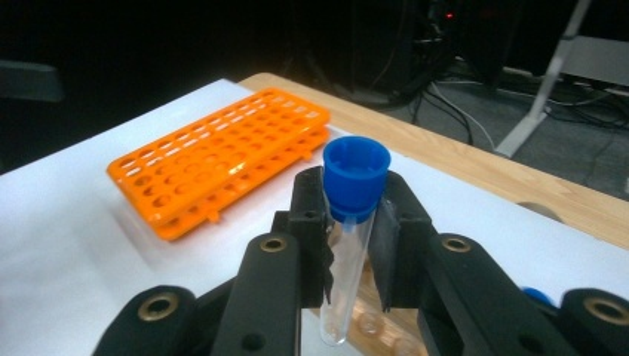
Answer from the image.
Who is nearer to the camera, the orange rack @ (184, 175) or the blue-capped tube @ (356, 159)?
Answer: The blue-capped tube, it seems.
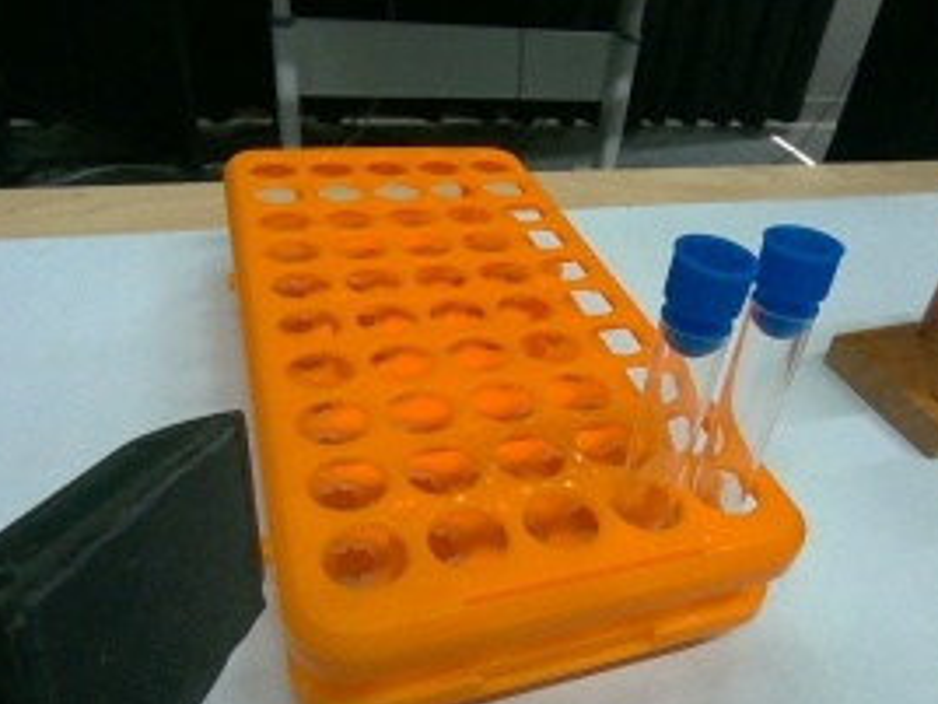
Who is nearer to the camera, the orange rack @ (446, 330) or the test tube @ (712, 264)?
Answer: The test tube, it seems.
